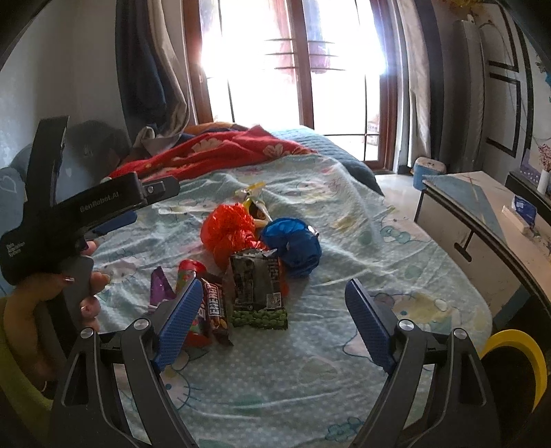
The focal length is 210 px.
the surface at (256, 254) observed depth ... 195 mm
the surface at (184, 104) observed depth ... 1048 mm
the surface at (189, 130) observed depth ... 1235 mm
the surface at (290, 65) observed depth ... 1301 mm
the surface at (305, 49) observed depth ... 1193 mm
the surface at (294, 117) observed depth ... 1570 mm
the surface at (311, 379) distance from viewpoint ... 131 mm
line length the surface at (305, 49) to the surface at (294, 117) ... 609 mm
